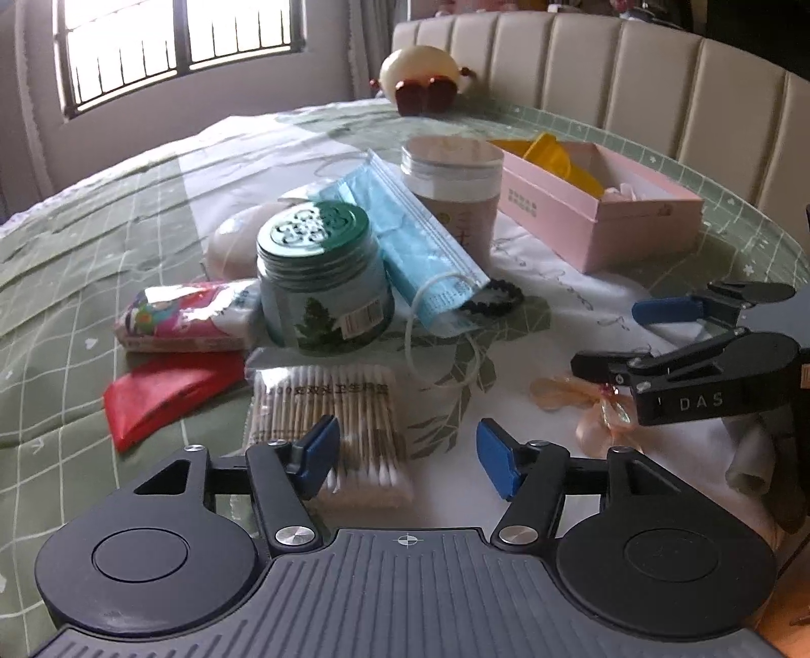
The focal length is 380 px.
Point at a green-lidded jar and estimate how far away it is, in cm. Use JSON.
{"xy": [319, 283], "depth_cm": 19.0}
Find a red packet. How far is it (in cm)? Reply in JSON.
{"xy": [167, 395], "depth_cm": 18.7}
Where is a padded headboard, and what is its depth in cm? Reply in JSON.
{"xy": [633, 75], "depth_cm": 53.4}
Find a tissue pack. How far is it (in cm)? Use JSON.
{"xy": [181, 316], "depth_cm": 21.4}
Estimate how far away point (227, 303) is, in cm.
21.9
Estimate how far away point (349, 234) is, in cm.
19.3
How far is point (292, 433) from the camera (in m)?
0.15
